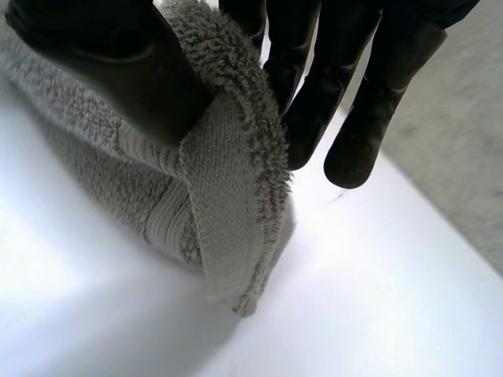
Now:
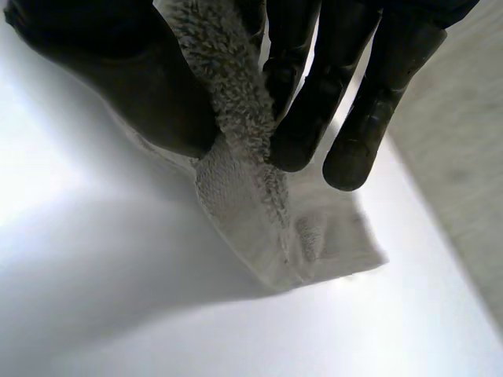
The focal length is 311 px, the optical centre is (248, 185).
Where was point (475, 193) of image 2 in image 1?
[424, 142]
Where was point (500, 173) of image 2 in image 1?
[438, 122]
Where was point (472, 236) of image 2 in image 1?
[432, 176]
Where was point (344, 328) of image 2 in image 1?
[350, 265]
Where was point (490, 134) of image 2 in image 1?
[422, 93]
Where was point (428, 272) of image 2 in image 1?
[404, 212]
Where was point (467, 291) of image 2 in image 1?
[439, 220]
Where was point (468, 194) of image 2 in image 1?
[420, 144]
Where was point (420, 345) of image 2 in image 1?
[408, 265]
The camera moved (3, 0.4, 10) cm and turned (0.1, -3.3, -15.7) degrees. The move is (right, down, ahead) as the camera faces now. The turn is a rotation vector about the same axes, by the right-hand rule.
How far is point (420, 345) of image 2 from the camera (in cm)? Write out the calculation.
In image 1: (408, 265)
Lens distortion: small
With the camera's turn undone = (408, 265) rotated by (-0.1, 3.3, 15.7) degrees = (402, 312)
Disparity in y = 312 - 345 = -33 px
Pixels from centre = 312 - 185 = 127 px
Depth = (focal length × move down - pixels from centre × move ahead) / disparity = (311 × 0.4 - 127 × 10) / (-33) = (124.4 - 1270) / (-33) = -1145.6 / (-33) = 34.7 cm
